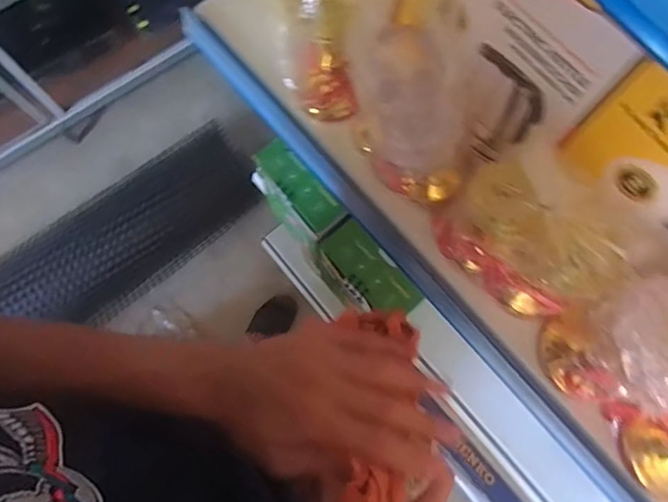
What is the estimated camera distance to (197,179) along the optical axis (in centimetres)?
137.4

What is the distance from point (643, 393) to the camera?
0.365 m

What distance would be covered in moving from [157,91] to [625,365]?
5.274 ft

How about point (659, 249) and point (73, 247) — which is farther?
point (73, 247)

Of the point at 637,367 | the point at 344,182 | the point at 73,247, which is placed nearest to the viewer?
the point at 637,367

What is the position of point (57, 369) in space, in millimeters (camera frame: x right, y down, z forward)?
(-203, 87, 368)

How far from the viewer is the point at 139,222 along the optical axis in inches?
52.70

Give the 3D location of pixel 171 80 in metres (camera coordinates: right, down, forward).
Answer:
(-0.523, -0.546, 1.614)

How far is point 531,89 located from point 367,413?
0.282 meters

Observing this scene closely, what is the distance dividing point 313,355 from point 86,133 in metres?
1.548

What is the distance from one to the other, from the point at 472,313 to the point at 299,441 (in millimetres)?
263

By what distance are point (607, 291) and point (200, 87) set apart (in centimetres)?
150.5

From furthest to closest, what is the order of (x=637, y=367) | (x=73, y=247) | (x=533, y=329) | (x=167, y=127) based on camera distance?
(x=167, y=127) → (x=73, y=247) → (x=533, y=329) → (x=637, y=367)

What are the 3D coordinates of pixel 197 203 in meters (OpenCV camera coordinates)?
(-0.386, -0.135, 1.415)

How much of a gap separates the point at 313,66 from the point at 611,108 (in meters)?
0.285

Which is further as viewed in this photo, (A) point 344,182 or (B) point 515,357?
(A) point 344,182

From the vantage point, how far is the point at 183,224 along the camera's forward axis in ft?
4.673

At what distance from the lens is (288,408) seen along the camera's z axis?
0.347 metres

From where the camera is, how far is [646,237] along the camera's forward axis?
0.391 metres

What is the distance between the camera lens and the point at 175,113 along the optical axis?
1648 mm

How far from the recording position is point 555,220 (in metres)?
0.373

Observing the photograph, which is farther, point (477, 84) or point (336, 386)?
point (477, 84)

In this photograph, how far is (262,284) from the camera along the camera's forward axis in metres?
1.599
